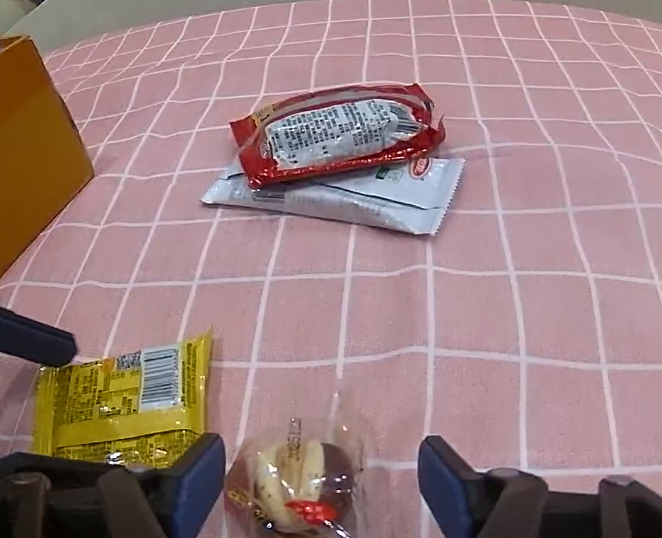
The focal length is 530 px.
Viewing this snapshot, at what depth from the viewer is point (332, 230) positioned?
267 mm

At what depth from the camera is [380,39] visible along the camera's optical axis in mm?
415

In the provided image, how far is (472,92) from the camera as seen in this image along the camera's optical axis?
342 mm

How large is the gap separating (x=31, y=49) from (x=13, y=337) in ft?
0.60

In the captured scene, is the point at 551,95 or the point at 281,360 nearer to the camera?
the point at 281,360

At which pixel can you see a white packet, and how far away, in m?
(367, 199), 0.265 m

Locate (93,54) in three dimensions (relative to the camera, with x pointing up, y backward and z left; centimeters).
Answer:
(24.3, -50.8, 25.8)

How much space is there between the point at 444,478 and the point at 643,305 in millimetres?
164

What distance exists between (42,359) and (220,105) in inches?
9.40

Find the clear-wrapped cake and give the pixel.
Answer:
[296, 481]

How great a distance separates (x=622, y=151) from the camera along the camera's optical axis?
280 mm

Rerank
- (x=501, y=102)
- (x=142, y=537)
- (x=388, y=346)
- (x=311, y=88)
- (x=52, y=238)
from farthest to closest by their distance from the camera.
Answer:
(x=311, y=88), (x=501, y=102), (x=52, y=238), (x=388, y=346), (x=142, y=537)

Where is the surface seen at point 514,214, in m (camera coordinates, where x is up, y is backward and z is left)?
(0.029, -0.257, -0.093)

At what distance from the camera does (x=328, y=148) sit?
0.883 feet

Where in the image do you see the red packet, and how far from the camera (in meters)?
(339,131), 0.271 meters

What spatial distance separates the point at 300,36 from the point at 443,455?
41.3 centimetres

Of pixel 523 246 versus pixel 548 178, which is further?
pixel 548 178

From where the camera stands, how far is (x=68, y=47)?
21.46 inches

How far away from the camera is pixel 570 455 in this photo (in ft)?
0.57

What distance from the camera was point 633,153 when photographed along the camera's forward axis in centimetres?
28.1
